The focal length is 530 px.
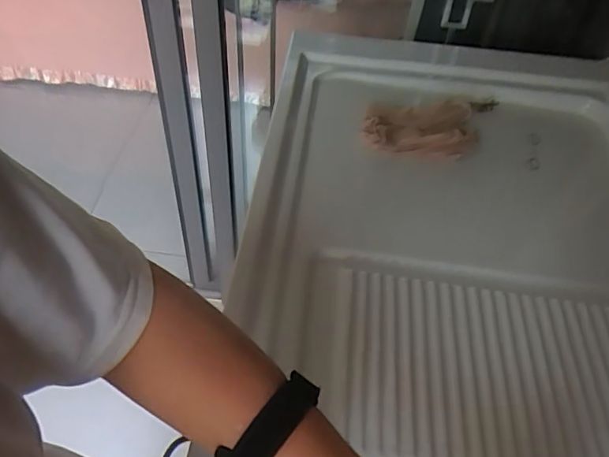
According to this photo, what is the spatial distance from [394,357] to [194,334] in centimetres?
35.5

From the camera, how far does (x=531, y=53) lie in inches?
33.27

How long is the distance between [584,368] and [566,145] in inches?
15.76

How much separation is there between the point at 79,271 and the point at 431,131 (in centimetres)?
58.4

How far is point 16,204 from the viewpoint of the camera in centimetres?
23.4

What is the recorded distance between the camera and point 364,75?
2.692 ft

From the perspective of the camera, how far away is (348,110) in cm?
90.0

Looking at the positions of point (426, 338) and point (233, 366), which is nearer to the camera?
point (233, 366)

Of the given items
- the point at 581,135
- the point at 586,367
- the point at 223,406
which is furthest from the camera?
the point at 581,135

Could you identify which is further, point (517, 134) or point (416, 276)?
point (517, 134)

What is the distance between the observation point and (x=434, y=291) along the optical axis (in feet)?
1.912

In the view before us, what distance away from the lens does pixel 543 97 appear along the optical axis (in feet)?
2.659

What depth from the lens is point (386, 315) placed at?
0.600m

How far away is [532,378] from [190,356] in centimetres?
44.1

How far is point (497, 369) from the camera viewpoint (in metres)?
0.598

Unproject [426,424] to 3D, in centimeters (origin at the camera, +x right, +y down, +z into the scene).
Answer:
(14.0, 22.6, 61.3)

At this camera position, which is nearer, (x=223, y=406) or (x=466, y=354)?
(x=223, y=406)

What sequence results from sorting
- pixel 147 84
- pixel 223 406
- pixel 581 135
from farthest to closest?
pixel 147 84 > pixel 581 135 > pixel 223 406

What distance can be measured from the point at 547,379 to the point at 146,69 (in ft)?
6.163

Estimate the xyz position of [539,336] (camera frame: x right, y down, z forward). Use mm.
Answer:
(259, 119, 585)

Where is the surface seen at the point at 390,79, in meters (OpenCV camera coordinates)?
(0.134, -0.233, 0.834)

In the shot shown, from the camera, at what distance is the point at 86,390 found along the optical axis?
541 mm

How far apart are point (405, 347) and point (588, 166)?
18.97 inches
